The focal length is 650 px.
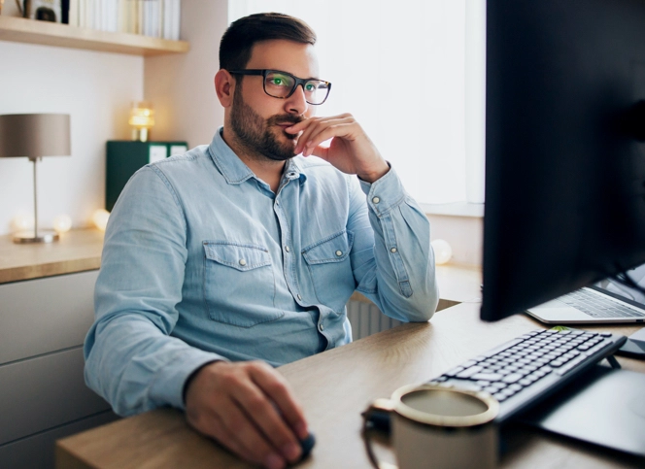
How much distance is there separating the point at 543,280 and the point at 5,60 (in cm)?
247

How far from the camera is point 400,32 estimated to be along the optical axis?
2.28 meters

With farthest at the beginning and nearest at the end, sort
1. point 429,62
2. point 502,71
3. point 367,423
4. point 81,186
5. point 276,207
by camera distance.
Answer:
1. point 81,186
2. point 429,62
3. point 276,207
4. point 367,423
5. point 502,71

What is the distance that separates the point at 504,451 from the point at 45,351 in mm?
1716

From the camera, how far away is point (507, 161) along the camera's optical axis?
604mm

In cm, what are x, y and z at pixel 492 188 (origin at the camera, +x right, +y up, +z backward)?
(16, 4, -60)

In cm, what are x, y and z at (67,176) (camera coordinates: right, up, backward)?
(-110, 25, -277)

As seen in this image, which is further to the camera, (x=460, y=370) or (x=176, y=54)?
(x=176, y=54)

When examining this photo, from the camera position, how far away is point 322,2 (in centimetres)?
247

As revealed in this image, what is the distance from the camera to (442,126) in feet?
7.27

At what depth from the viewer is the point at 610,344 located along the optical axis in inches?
36.4

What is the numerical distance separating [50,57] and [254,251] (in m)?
1.86

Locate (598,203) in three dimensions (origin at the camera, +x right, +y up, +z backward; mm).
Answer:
(327, 37, -764)

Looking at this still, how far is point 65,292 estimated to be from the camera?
2.04 m

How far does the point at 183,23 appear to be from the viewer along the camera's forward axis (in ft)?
9.75

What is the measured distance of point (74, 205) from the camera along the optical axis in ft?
9.21

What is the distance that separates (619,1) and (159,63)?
101 inches

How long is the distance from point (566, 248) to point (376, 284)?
0.72 m

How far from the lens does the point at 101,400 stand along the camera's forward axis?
217 cm

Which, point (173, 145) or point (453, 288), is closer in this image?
point (453, 288)

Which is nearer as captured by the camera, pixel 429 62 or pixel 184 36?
pixel 429 62

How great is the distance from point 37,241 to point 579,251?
6.94ft

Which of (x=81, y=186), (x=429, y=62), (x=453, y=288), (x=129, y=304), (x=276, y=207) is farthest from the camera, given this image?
(x=81, y=186)
